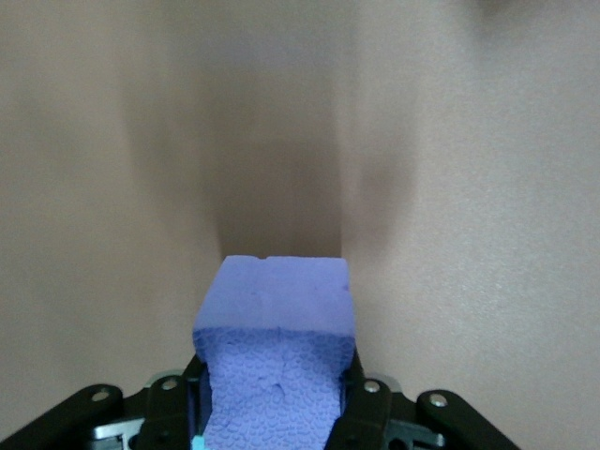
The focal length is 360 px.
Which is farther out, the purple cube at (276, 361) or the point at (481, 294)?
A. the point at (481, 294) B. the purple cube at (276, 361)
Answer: A
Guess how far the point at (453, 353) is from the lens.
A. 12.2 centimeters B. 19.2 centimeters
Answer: B
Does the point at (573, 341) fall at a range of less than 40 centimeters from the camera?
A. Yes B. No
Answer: A
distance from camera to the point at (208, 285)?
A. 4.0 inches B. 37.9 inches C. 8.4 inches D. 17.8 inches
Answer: C
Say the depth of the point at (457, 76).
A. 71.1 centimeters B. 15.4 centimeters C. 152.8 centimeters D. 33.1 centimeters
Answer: B
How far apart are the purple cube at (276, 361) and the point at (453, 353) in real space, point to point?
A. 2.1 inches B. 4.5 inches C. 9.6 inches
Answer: B
